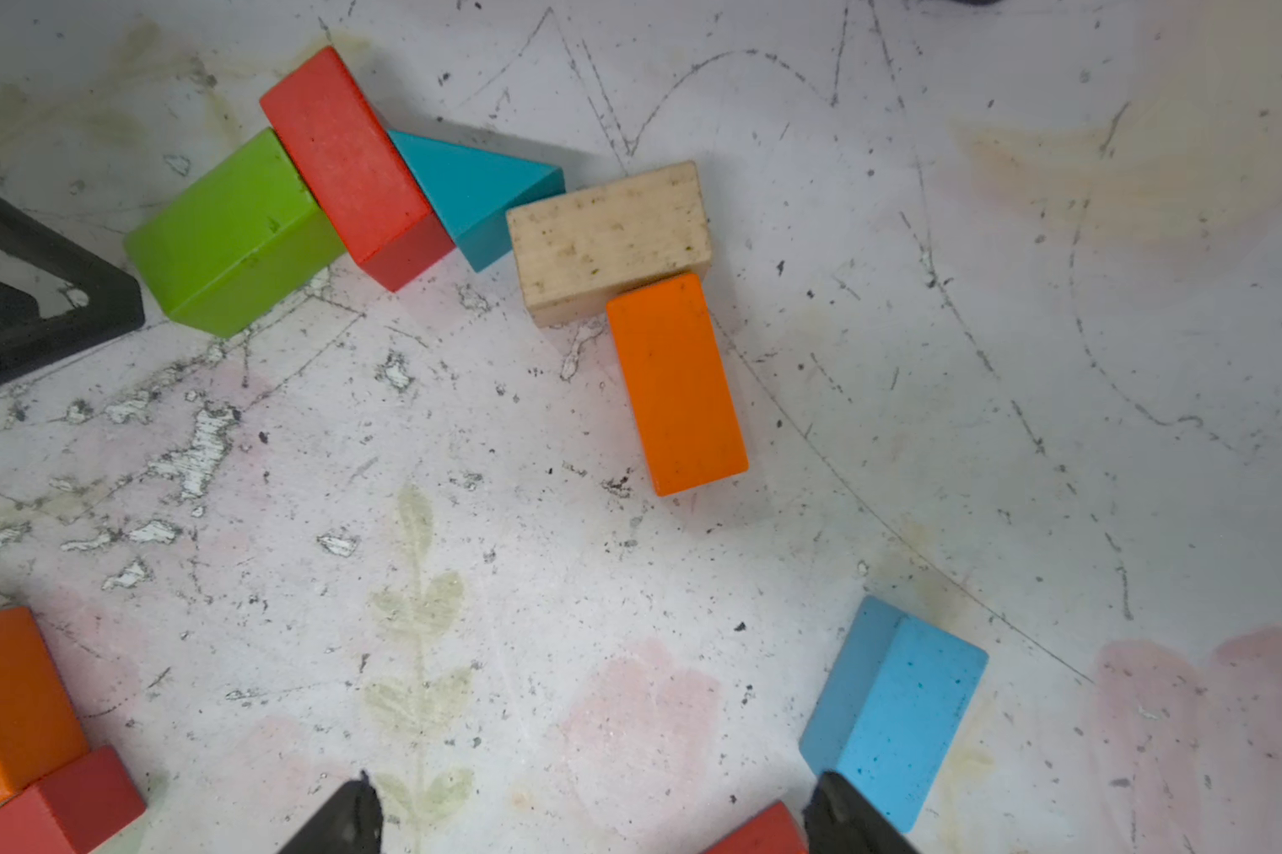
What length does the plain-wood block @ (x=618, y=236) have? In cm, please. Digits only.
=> 5.9
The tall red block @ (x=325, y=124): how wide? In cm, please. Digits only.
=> 2.9
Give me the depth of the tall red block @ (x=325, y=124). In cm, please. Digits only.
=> 17.8
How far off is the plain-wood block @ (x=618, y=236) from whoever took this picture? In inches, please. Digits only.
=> 6.9
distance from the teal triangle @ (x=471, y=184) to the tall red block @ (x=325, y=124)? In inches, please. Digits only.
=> 2.0
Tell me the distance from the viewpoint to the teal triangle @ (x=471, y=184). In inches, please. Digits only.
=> 6.9
